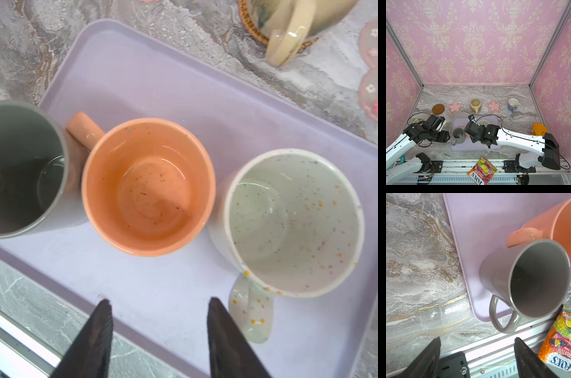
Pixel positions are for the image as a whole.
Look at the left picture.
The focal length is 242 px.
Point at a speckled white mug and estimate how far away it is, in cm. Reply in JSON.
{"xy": [292, 222], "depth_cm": 23.3}
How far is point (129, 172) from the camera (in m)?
0.247
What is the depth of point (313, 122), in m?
0.257
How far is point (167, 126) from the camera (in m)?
0.172
